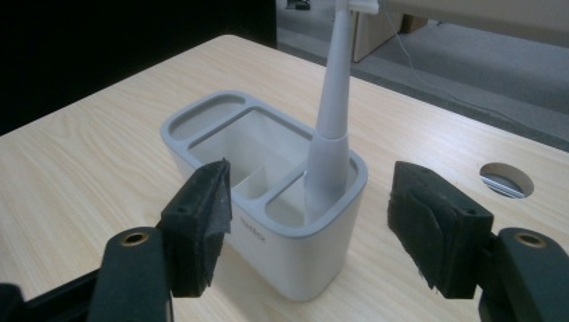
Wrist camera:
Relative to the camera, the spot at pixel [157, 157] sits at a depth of 36 centimeters.
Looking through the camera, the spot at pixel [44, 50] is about 79 centimeters away.
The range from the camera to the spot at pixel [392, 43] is 181 centimeters.
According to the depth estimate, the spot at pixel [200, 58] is 53 centimeters from the camera.
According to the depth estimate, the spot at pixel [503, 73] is 153 centimeters from the camera.
